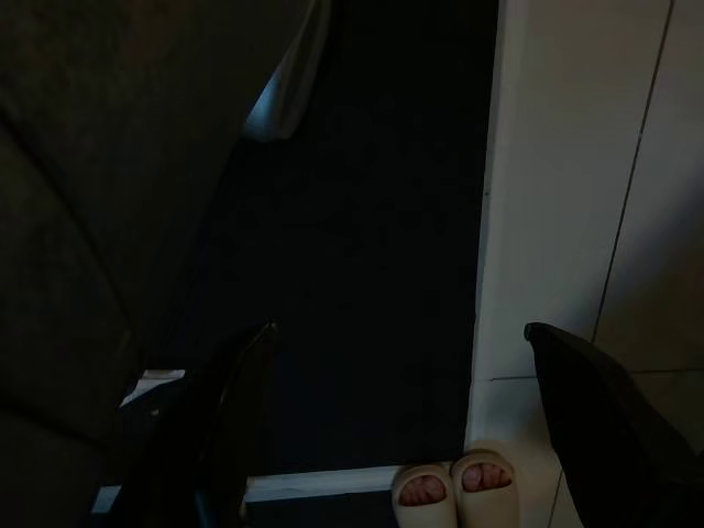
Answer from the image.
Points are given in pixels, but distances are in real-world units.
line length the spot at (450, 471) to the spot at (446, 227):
310 mm
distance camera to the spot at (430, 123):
421 mm
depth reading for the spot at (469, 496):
535 mm
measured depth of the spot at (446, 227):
457 mm
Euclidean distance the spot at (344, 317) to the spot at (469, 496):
273 mm
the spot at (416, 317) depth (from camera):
488 mm
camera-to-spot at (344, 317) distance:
482 mm
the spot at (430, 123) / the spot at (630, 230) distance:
253 mm
